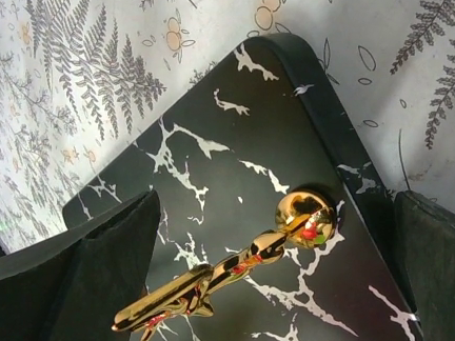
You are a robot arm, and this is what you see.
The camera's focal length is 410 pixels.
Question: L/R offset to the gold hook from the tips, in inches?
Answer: 0.4 inches to the right

